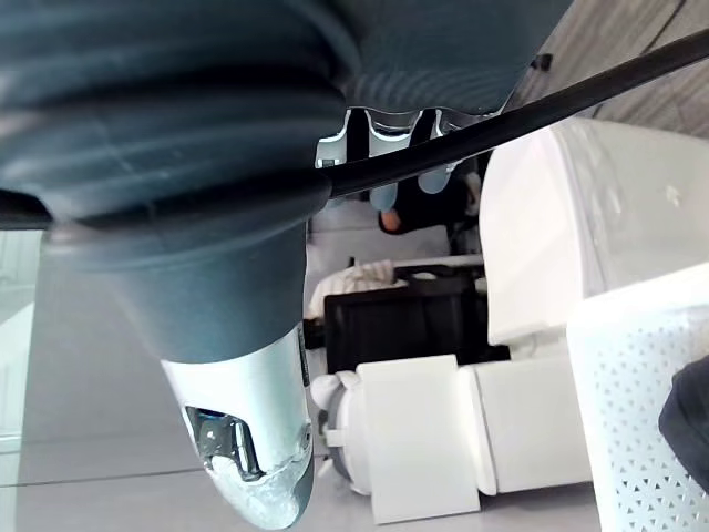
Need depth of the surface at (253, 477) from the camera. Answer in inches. That's 3.6 in.
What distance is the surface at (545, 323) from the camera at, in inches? About 23.2 in.
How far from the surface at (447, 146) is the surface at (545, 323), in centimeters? Best guess: 60.9 cm.
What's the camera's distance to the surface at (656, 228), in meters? Roughly 0.552 m from the viewpoint.
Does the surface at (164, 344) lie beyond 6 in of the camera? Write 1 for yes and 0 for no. 0
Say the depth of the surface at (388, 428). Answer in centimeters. I'd say 47.0 cm.
